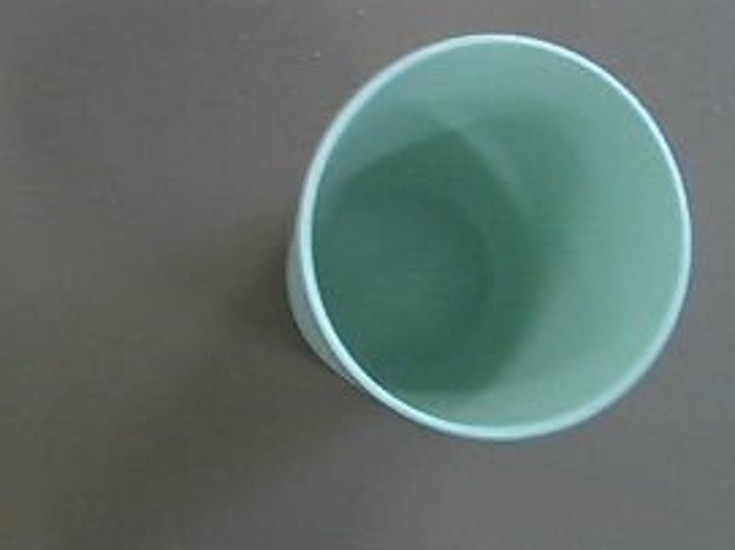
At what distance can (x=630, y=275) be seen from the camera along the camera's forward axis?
0.26 m

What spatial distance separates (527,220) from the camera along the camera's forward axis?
0.984 ft

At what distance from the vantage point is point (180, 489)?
29.6cm

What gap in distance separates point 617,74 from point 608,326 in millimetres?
99

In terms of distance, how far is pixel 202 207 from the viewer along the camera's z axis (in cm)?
30.5

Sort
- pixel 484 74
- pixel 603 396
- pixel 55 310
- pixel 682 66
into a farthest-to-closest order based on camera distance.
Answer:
pixel 682 66
pixel 55 310
pixel 484 74
pixel 603 396

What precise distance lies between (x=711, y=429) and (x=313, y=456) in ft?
0.34

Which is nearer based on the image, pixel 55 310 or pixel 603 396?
pixel 603 396

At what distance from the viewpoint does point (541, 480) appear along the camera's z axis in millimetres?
315

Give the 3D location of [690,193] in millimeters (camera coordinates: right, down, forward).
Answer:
(86, -22, 333)

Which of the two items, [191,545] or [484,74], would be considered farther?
[191,545]

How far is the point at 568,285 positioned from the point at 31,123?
0.13 meters

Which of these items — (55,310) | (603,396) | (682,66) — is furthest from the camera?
(682,66)

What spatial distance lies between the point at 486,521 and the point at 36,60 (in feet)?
0.51

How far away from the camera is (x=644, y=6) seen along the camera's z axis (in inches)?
13.25

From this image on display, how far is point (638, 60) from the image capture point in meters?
0.34

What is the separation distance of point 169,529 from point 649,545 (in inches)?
4.68

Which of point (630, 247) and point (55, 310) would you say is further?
point (55, 310)

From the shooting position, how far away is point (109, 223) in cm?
29.9

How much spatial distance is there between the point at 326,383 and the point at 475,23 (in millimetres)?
101

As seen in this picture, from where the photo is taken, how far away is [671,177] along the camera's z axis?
0.24 metres

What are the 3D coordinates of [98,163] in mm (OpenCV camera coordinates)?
(-64, -26, 300)

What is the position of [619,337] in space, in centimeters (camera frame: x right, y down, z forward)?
(5.1, 1.2, 25.3)
